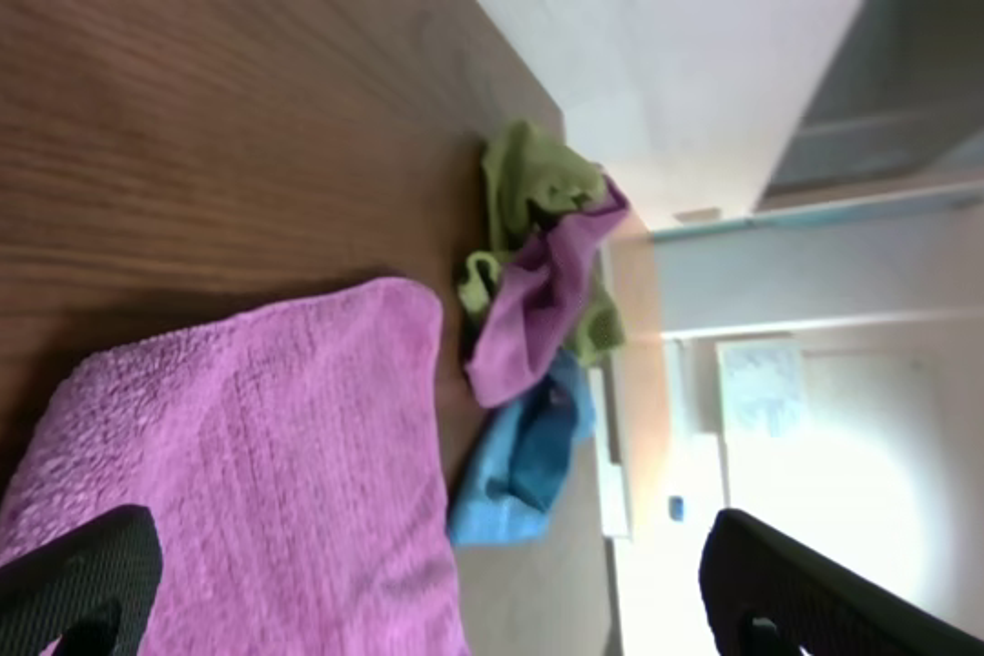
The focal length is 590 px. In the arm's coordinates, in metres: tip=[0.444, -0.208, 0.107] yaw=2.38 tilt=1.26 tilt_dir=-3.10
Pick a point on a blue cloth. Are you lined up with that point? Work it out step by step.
Blue cloth: at (520, 463)
Going straight down, the gripper lands at: (16, 522)
Offset right in the image ≈ 0.384 m
Offset up in the image ≈ 0.040 m
Image right, in the arm's axes = (cos(yaw), sin(yaw)) = (cos(2.38), sin(2.38)) = (-0.724, 0.690)
Image up, in the arm's axes = (-sin(yaw), cos(yaw)) = (-0.690, -0.724)
Move = offset right × image right + offset up × image up = 0.384 × (-0.724, 0.690) + 0.040 × (-0.690, -0.724) = (-0.306, 0.236) m
New position = tip + move = (0.444, -0.208) + (-0.306, 0.236) = (0.138, 0.028) m
Distance to move = √((-0.306)² + 0.236²) = 0.386 m
Lined up (within 0.02 m)? 0.386 ≥ 0.02, so no
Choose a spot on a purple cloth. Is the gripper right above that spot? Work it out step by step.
Purple cloth: at (540, 301)
Going straight down, the gripper lands at: (16, 522)
Offset right in the image ≈ 0.370 m
Offset up in the image ≈ 0.170 m
Image right, in the arm's axes = (cos(yaw), sin(yaw)) = (cos(2.38), sin(2.38)) = (-0.724, 0.690)
Image up, in the arm's axes = (-sin(yaw), cos(yaw)) = (-0.690, -0.724)
Move = offset right × image right + offset up × image up = 0.370 × (-0.724, 0.690) + 0.170 × (-0.690, -0.724) = (-0.385, 0.132) m
New position = tip + move = (0.444, -0.208) + (-0.385, 0.132) = (0.059, -0.076) m
Distance to move = √((-0.385)² + 0.132²) = 0.407 m
Lined up (within 0.02 m)? 0.407 ≥ 0.02, so no
